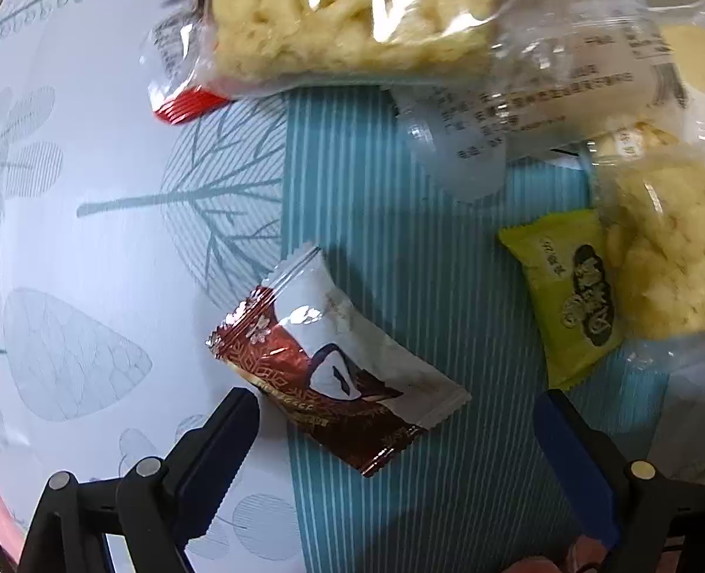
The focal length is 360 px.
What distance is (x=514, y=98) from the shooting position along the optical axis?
9.5 cm

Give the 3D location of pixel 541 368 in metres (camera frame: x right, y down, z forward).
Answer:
(0.090, 0.040, 0.154)

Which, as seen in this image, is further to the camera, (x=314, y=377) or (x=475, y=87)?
(x=314, y=377)

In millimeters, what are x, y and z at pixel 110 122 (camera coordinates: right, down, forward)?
(-103, -68, 114)

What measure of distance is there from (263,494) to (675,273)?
0.640 feet

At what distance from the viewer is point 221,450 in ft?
0.286

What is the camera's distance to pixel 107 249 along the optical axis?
12.1 centimetres

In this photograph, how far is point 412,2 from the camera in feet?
0.219

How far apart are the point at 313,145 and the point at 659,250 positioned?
13.8cm

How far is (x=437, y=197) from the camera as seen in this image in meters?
0.138

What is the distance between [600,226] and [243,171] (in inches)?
5.85

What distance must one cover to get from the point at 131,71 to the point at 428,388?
182 millimetres

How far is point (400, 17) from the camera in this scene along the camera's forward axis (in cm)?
7.0

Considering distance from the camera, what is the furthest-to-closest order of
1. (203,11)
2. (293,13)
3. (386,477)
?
(386,477), (203,11), (293,13)

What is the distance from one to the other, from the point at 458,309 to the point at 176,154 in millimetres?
129

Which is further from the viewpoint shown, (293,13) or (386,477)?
(386,477)

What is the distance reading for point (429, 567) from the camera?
0.524 ft

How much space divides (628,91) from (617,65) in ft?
0.043

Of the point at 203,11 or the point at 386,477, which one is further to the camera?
the point at 386,477

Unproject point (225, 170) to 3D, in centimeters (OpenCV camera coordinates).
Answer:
(-4.8, -4.3, 12.5)

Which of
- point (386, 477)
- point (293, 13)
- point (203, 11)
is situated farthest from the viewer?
point (386, 477)

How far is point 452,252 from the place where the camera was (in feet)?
0.463

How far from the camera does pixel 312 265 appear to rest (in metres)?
0.122
